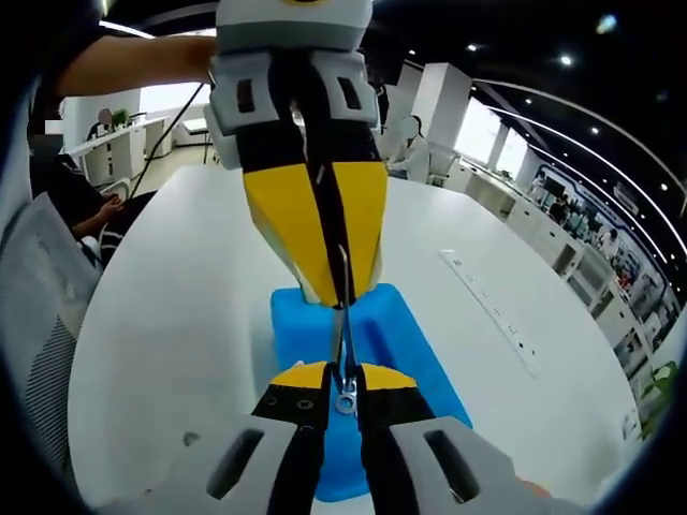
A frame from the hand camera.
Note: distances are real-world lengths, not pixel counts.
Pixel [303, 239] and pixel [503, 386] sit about 11.8 inches from each other.
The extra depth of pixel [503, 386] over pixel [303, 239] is 5.2 inches.
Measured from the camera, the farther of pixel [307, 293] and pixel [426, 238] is pixel [426, 238].
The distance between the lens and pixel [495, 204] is 103.3 inches.
